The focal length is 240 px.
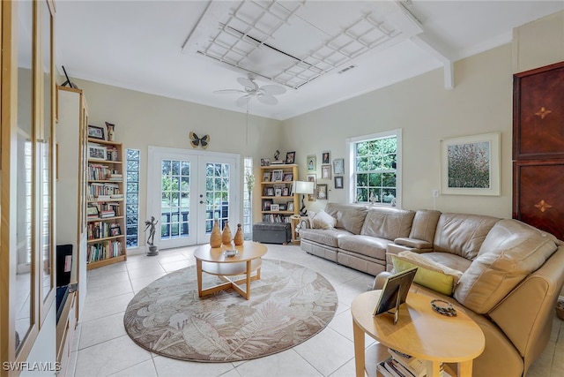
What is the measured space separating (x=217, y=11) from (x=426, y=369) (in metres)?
3.09

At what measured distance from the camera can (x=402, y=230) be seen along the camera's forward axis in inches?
143

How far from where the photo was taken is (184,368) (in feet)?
5.69

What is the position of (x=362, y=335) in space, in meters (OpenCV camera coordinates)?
(0.46, 0.84, 1.38)

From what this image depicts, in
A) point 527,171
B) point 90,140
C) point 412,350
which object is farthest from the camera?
point 90,140

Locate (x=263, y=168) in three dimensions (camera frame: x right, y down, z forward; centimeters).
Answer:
(-47, -50, 598)

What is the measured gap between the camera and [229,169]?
5555 millimetres

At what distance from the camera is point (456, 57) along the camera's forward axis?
3.28 metres

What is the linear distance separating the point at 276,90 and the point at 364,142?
7.14 feet

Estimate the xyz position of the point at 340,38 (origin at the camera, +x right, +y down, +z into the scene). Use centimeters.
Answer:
(67, -172, 277)

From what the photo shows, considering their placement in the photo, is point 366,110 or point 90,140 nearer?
point 90,140

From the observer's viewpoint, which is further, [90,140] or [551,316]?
[90,140]

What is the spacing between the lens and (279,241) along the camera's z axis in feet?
16.9

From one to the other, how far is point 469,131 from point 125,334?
453 cm

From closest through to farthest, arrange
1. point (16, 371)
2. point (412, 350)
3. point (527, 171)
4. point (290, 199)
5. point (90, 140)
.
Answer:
point (16, 371) < point (412, 350) < point (527, 171) < point (90, 140) < point (290, 199)

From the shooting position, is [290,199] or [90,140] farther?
[290,199]

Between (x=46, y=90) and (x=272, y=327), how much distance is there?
226cm

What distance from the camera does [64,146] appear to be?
2250mm

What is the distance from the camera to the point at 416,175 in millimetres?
3797

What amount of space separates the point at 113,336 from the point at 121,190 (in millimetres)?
2752

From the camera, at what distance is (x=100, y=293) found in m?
2.86

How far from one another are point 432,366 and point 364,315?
1.16ft

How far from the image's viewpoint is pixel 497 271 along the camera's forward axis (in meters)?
1.37
